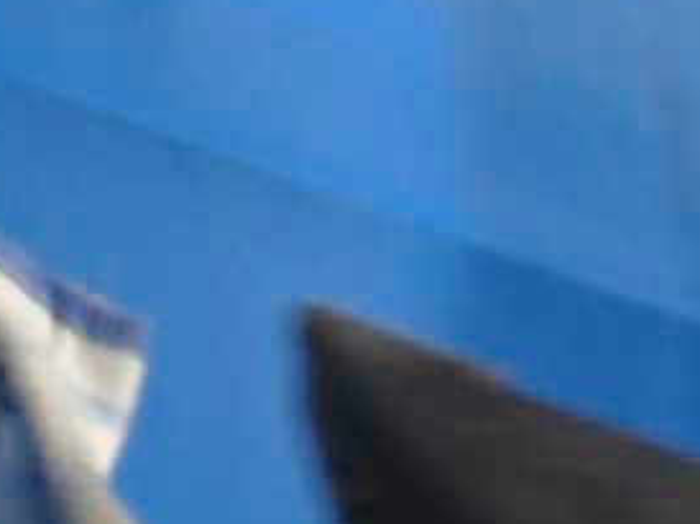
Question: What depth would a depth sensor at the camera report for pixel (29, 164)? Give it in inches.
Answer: 11.2 inches.

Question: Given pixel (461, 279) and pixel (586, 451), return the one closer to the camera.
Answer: Pixel (586, 451).

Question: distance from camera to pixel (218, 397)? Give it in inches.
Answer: 11.3 inches.

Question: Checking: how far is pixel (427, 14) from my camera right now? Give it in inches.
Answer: 14.2 inches.

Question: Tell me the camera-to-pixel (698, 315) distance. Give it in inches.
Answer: 14.5 inches.

